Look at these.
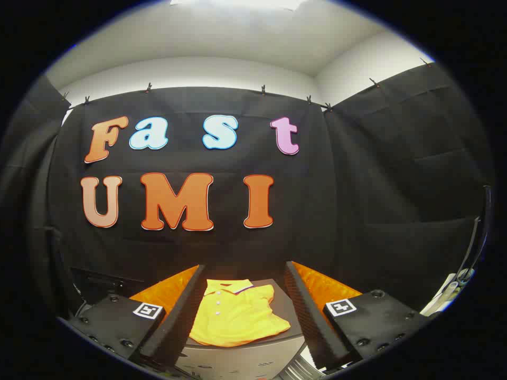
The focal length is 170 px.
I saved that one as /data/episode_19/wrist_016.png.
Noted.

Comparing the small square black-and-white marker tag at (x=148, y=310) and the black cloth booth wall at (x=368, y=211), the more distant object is the black cloth booth wall.
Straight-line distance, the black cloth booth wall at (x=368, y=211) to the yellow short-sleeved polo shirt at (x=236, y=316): 92 cm.
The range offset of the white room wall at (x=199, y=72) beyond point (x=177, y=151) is 37 cm.
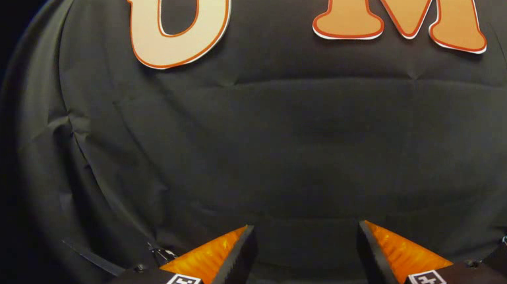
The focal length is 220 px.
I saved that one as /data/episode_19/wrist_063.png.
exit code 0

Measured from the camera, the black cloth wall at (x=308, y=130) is 41 cm away.
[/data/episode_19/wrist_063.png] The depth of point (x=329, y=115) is 38 cm.
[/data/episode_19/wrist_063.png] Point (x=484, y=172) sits 31 cm from the camera.
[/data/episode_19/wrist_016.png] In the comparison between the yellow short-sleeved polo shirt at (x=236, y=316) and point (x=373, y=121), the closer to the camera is the yellow short-sleeved polo shirt at (x=236, y=316).
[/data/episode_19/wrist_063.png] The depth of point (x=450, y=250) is 45 cm.
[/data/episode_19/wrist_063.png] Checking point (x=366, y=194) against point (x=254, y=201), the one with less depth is point (x=366, y=194).
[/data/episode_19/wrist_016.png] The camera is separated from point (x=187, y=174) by 81 cm.
